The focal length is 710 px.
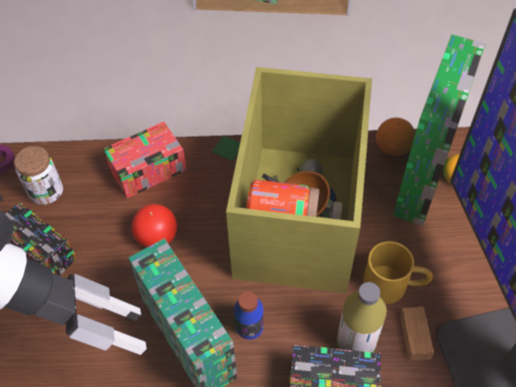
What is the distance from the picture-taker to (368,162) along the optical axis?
4.532 feet

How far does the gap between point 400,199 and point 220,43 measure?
142.3 cm

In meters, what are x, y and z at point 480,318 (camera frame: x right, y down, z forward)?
(0.372, 0.210, 1.186)

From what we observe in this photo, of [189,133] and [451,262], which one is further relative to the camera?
[189,133]

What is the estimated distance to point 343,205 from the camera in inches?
52.11

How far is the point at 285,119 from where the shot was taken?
131.7 centimetres

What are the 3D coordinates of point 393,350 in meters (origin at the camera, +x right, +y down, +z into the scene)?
(0.222, 0.258, 1.168)

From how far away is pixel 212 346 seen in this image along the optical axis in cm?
101.3

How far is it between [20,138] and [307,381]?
1560 millimetres

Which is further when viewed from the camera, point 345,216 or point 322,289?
point 345,216

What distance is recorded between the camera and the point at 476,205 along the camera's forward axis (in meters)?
1.11

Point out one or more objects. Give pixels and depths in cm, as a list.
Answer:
- box [438,127]: 107.9 cm

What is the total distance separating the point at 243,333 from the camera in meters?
1.16

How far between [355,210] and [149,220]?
37.4 centimetres

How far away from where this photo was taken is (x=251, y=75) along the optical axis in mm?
2431

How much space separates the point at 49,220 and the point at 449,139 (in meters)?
0.73

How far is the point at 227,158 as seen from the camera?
1.39 m

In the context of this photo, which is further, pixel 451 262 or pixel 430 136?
pixel 451 262
